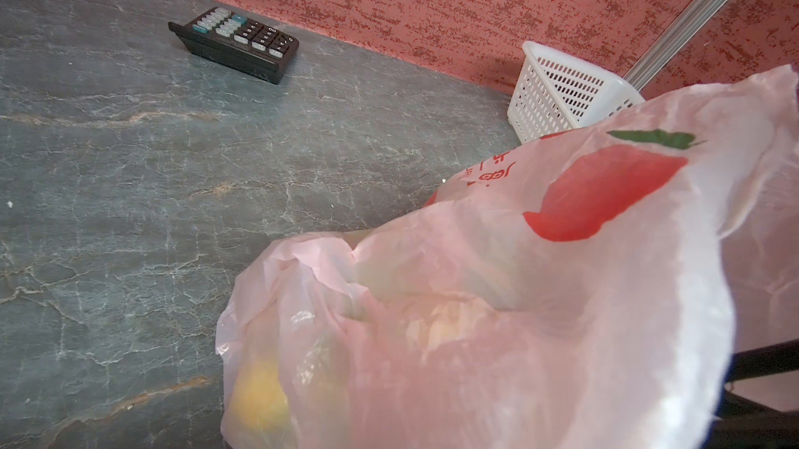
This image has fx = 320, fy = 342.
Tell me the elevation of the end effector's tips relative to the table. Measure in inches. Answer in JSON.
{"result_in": 6.2}
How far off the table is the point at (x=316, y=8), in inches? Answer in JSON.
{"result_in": 0.8}
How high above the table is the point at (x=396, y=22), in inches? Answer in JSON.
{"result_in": 1.7}
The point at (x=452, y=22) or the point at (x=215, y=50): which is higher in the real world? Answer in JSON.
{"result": "point at (x=452, y=22)"}
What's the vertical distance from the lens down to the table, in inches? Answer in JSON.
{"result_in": 10.2}
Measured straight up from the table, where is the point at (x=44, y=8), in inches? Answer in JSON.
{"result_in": 0.0}
